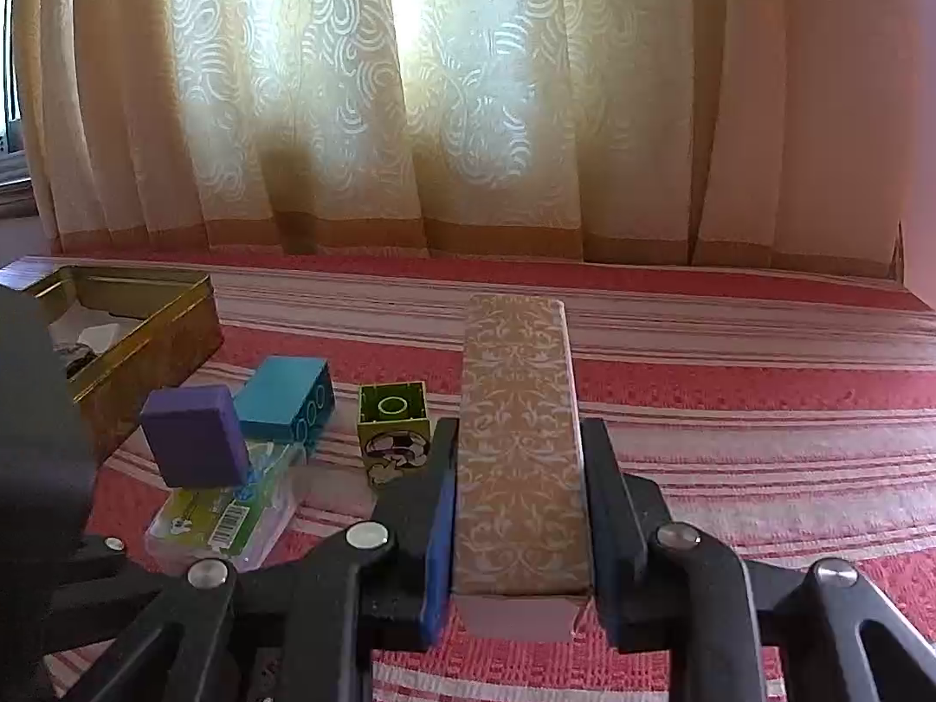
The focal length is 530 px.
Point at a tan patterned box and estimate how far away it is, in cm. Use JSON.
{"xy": [521, 569], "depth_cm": 8.4}
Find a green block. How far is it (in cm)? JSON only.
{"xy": [391, 421], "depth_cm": 22.4}
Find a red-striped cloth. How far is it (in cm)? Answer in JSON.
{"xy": [801, 417], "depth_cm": 28.3}
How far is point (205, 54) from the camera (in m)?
0.42
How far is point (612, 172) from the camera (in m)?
0.48
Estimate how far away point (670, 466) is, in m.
0.25
